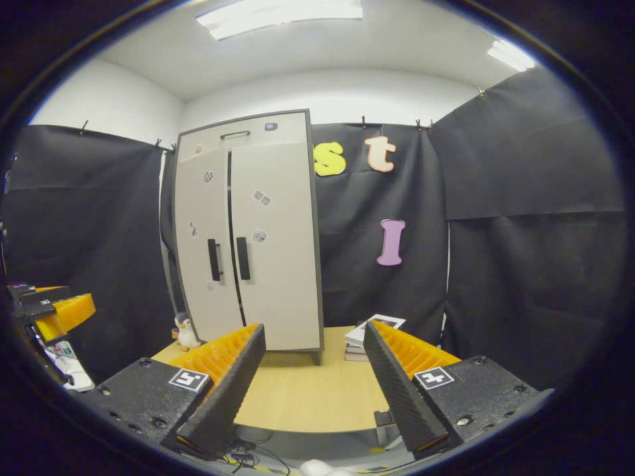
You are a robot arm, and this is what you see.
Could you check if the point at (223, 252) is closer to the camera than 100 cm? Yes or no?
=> yes
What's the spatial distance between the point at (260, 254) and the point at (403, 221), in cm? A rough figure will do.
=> I get 89 cm.
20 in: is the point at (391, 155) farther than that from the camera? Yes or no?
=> yes
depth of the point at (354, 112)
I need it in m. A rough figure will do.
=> About 1.23 m.
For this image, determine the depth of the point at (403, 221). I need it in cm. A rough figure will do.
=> I'd estimate 116 cm.
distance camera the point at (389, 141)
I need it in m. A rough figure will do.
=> Its depth is about 1.19 m.
